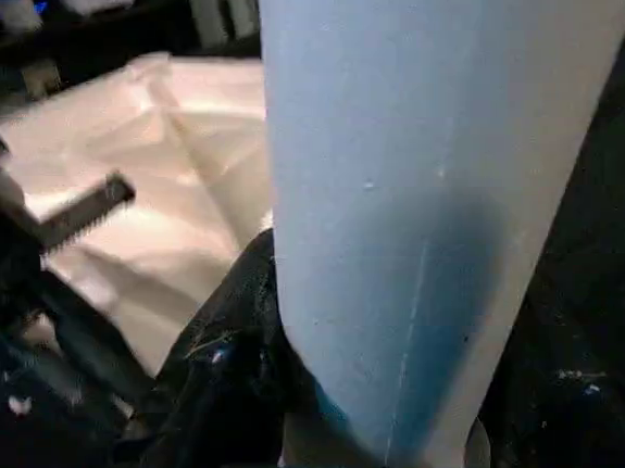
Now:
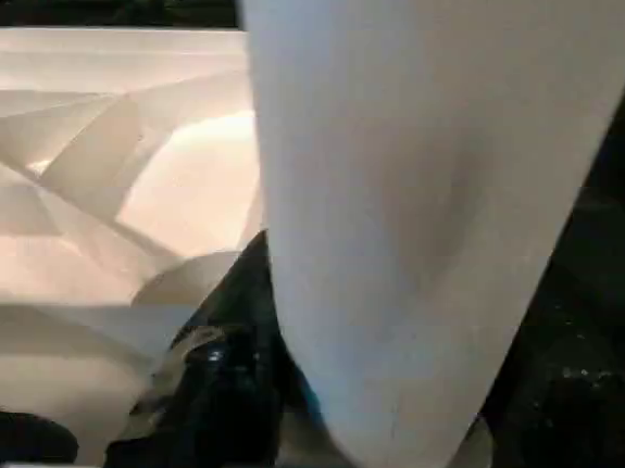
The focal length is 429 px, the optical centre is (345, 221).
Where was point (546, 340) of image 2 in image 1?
on the gripper
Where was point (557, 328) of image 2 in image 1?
on the gripper
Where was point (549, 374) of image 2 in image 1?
on the gripper
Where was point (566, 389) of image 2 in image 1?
on the gripper
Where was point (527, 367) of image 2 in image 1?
on the gripper
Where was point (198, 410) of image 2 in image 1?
on the gripper
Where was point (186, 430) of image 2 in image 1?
on the gripper
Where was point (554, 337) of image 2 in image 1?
on the gripper
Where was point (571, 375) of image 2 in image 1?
on the gripper
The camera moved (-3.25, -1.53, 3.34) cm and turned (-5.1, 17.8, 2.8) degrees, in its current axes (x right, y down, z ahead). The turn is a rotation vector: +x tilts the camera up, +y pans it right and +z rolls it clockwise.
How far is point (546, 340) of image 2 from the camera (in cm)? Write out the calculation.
In image 1: it moves with the camera, so can't triangulate
Estimated depth ≈ 6.9 cm
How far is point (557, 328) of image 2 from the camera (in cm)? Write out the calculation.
In image 1: it moves with the camera, so can't triangulate
Estimated depth ≈ 7.1 cm
